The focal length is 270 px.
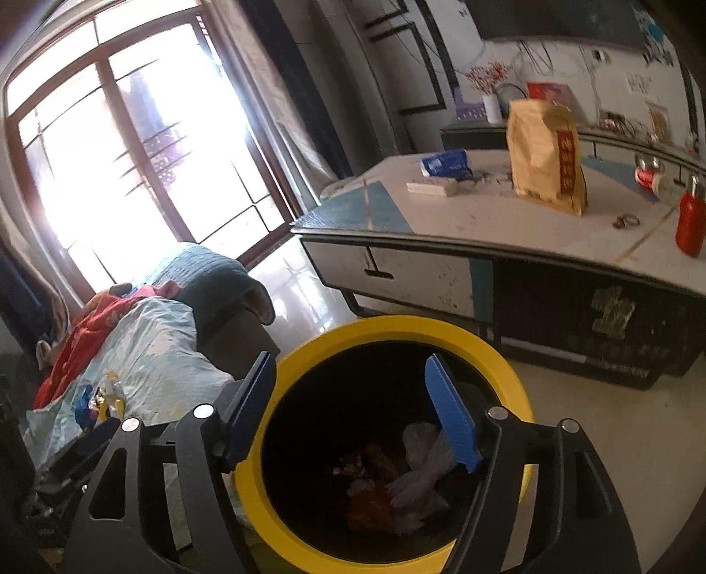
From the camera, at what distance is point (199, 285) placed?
2.555 ft

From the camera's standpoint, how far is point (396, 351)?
0.978 feet

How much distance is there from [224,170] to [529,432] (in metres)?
2.099

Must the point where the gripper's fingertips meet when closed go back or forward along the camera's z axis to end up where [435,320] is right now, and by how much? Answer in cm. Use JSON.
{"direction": "forward", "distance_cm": 14.7}

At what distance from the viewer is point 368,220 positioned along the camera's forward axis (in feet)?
2.419

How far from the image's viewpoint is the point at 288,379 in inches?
11.04

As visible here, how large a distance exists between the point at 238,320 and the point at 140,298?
371 mm

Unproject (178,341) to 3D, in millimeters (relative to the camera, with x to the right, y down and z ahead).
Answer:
(-276, 81, 362)

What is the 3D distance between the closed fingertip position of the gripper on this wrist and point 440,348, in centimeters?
16.9

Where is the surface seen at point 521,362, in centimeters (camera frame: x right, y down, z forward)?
(49.9, 21.2, 66.0)

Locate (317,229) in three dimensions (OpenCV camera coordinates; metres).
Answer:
(-0.107, -0.188, 0.825)

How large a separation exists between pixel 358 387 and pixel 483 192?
23.93 inches

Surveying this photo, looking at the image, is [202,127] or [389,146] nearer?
[202,127]

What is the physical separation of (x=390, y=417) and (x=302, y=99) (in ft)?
6.456

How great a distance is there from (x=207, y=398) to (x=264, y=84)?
191.5cm

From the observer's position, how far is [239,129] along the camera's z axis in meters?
1.626

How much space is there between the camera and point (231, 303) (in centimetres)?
84.1

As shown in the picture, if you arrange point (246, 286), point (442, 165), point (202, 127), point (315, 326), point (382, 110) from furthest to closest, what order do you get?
point (382, 110)
point (202, 127)
point (315, 326)
point (246, 286)
point (442, 165)

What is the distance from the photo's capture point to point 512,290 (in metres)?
0.506

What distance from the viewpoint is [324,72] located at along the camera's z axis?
1.611 metres

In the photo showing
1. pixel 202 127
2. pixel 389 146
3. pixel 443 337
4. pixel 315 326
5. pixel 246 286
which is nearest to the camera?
pixel 443 337

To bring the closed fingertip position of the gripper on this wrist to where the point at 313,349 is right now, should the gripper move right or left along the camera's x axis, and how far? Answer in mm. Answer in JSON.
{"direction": "left", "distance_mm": 44}

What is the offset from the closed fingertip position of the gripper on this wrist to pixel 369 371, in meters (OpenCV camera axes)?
(0.020, 0.062, 0.187)

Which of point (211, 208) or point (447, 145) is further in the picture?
point (211, 208)

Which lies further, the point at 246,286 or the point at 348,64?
the point at 348,64

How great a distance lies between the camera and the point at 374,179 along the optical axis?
1.020m

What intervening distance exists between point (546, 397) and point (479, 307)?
0.339m
